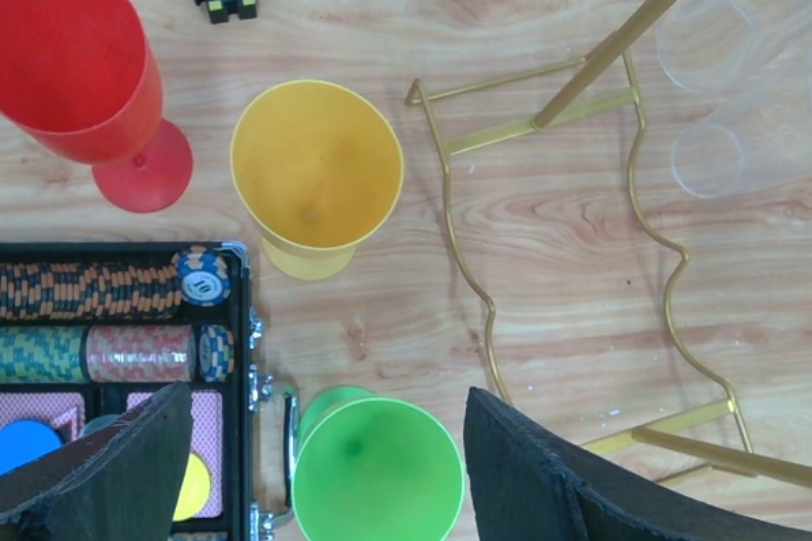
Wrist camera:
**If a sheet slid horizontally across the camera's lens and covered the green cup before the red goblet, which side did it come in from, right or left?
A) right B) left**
A)

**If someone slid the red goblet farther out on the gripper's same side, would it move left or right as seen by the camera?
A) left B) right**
A)

